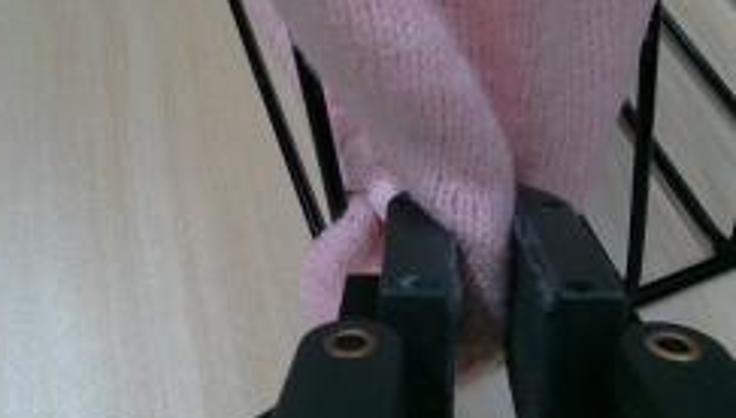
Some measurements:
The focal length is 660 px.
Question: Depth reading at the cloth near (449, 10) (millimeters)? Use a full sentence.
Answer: As far as I can tell, the cloth near (449, 10) is 85 millimetres from the camera.

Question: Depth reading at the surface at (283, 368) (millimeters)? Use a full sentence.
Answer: As far as I can tell, the surface at (283, 368) is 152 millimetres from the camera.

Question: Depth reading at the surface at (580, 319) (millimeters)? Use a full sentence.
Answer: As far as I can tell, the surface at (580, 319) is 72 millimetres from the camera.

